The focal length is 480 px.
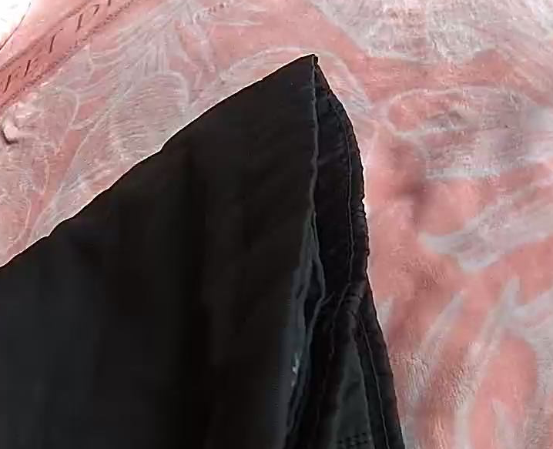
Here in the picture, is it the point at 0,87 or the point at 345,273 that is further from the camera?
the point at 0,87

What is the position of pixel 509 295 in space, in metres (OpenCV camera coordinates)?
(0.081, 0.022, 0.150)

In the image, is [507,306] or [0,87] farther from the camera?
[0,87]

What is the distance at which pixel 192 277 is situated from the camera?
0.184 meters

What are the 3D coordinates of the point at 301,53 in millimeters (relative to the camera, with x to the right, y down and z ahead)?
(15, -98, 259)

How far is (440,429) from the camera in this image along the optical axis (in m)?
0.137

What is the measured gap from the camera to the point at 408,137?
0.203 metres

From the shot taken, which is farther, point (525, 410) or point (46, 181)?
point (46, 181)

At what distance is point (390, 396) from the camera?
143 millimetres

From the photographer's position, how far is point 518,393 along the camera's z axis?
131mm

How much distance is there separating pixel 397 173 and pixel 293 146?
0.051 m

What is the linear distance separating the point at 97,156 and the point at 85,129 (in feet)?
0.138

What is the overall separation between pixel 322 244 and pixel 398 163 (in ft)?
0.210

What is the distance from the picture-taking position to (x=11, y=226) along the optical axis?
1.088ft

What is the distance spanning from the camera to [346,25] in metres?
0.253

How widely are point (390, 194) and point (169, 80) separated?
18.5 centimetres

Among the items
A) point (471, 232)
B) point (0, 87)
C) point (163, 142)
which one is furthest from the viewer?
point (0, 87)

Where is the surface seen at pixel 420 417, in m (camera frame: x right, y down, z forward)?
(0.049, 0.062, 0.142)

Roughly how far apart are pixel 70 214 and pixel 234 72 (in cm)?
14.0

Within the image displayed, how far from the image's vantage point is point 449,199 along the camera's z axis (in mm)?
181

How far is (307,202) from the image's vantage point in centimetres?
15.9

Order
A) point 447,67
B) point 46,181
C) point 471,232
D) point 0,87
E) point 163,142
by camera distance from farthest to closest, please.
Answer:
point 0,87 > point 46,181 > point 163,142 > point 447,67 > point 471,232

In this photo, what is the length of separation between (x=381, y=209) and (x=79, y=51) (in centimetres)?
35.4
